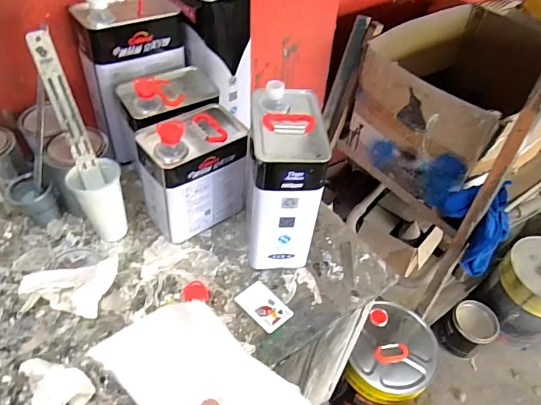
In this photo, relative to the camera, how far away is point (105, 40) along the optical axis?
0.740 metres

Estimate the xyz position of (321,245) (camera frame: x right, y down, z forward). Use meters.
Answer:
(0.096, 0.080, 0.806)

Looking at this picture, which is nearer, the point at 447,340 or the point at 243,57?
the point at 243,57

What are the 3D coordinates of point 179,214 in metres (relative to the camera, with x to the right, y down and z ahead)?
(-0.156, 0.020, 0.743)

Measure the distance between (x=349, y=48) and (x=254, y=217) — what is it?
0.621 meters

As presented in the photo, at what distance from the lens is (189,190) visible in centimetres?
71.3

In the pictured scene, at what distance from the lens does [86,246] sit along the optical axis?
771 mm

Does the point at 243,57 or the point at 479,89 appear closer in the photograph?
the point at 243,57

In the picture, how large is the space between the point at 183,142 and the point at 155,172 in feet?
0.216

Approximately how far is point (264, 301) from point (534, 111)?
559mm

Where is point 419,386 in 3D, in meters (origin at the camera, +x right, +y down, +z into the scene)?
(0.399, 0.493, 1.146)

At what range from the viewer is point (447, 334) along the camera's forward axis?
4.899 ft

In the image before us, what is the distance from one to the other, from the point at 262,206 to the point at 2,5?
20.71 inches

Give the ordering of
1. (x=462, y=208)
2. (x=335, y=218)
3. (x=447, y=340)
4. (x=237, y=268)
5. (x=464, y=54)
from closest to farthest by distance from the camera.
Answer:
(x=237, y=268)
(x=335, y=218)
(x=462, y=208)
(x=464, y=54)
(x=447, y=340)

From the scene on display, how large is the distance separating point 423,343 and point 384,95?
71.5 cm

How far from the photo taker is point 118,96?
0.766m

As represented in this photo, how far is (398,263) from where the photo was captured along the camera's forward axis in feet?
4.611

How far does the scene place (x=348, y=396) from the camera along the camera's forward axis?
128.2 cm

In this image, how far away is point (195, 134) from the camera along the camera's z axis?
69.5cm

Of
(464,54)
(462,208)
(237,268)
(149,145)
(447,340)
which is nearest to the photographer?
(149,145)

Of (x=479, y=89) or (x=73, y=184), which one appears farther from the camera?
(x=479, y=89)

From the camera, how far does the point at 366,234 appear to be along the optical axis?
4.679 ft

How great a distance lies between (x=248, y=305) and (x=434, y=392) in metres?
1.022
